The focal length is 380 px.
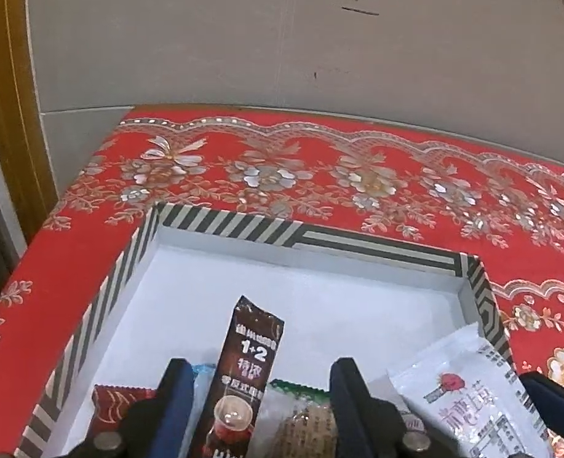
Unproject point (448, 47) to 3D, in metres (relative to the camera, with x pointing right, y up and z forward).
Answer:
(0.246, 0.273, 0.473)

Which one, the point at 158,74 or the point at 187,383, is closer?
the point at 187,383

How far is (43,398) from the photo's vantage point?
123 mm

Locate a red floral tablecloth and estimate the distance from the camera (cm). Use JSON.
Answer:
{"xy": [326, 166], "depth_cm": 38.4}

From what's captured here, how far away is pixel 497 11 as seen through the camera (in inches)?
17.10

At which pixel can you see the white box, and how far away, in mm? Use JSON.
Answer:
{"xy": [315, 241], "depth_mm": 242}

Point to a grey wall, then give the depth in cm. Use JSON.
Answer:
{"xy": [266, 2], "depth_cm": 43.0}

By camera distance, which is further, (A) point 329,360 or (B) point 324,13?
(B) point 324,13

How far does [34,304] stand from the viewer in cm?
20.2

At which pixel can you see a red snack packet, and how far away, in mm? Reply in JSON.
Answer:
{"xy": [114, 400], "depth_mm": 154}

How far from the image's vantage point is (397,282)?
0.817 feet

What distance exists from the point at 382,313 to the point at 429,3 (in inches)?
17.72

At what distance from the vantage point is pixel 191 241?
249 mm

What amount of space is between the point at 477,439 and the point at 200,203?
0.871ft

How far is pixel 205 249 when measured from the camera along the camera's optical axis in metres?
0.250

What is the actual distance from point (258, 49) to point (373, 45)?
0.157m

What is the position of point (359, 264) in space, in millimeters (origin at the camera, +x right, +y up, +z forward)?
(51, -23, 245)

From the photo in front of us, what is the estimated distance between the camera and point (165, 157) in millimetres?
366

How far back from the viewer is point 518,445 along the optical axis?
0.303 ft

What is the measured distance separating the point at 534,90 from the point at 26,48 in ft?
2.601
